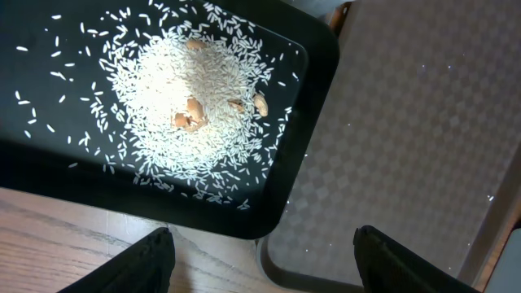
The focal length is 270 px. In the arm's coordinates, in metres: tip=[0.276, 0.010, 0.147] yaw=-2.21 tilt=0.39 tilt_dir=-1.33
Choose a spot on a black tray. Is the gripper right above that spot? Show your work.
Black tray: at (37, 174)
Going straight down, the gripper lands at: (219, 156)
Offset right in the picture ≈ -0.140 m
Offset up in the picture ≈ -0.007 m
Picture right, in the arm's axes = (cos(yaw), sin(yaw)) = (cos(-2.21), sin(-2.21)) = (-0.597, -0.803)
Picture up, in the arm's axes = (-sin(yaw), cos(yaw)) = (0.803, -0.597)
Move = offset right * picture right + offset up * picture up = -0.140 * (-0.597, -0.803) + (-0.007) * (0.803, -0.597) = (0.078, 0.117) m
New position = tip + move = (0.276, 0.010) + (0.078, 0.117) = (0.354, 0.127) m
Length of the move = sqrt(0.078^2 + 0.117^2) = 0.141 m
Lined up (within 0.02 m)? 0.141 >= 0.02, so no
